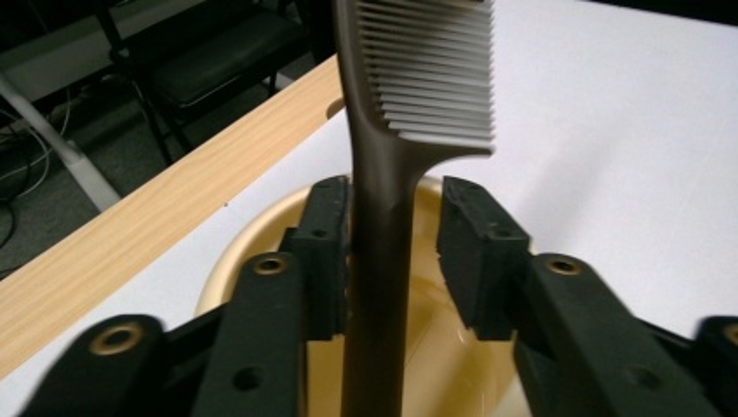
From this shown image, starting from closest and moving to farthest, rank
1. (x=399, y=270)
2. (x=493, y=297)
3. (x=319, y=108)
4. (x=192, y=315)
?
1. (x=493, y=297)
2. (x=399, y=270)
3. (x=192, y=315)
4. (x=319, y=108)

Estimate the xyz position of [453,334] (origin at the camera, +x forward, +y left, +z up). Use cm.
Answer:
(17.9, -4.0, -6.0)

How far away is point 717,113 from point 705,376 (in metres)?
0.298

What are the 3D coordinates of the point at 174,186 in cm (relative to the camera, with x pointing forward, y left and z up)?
(30.2, 15.6, 1.8)

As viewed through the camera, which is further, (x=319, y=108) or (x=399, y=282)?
(x=319, y=108)

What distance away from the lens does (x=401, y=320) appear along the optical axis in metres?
0.104

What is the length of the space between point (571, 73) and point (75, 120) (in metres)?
1.850

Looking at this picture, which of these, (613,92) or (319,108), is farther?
(319,108)

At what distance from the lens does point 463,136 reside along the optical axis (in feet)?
0.337

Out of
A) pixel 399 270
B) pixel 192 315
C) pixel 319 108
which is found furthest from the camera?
pixel 319 108

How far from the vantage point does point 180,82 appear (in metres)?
0.802

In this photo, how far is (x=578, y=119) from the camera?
27.6 cm

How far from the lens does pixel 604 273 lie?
0.647 ft

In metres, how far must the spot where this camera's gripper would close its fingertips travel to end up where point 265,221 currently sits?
0.042

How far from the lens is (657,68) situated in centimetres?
30.6

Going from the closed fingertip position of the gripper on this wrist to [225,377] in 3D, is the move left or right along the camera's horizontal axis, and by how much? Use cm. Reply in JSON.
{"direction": "left", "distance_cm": 2.9}

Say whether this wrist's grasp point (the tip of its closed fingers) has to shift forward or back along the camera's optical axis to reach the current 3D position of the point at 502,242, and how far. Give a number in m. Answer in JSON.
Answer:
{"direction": "back", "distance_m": 0.034}

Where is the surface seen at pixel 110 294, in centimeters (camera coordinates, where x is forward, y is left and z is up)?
(22.2, 15.3, -5.1)

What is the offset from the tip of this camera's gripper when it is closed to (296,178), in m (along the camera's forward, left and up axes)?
(0.151, 0.060, 0.023)

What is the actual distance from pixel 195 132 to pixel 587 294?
1489 mm

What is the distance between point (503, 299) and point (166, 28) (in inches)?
44.87

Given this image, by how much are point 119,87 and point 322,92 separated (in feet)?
5.700

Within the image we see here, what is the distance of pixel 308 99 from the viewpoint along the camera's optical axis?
35.9 cm

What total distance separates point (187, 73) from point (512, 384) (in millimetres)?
883

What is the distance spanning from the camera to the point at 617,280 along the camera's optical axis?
0.194 meters

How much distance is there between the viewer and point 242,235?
0.114m

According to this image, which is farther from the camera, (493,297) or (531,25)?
(531,25)
